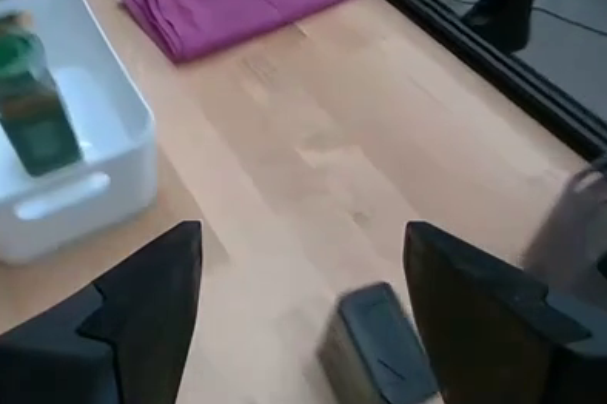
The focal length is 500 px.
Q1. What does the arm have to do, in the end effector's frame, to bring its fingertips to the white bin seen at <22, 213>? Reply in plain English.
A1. Shift 15.0 cm to the left, 8.3 cm down and 17.1 cm forward.

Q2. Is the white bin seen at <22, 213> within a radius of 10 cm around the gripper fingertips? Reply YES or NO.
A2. NO.

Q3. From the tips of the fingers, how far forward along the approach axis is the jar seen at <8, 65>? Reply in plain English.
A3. Roughly 20.6 cm ahead of the tips.

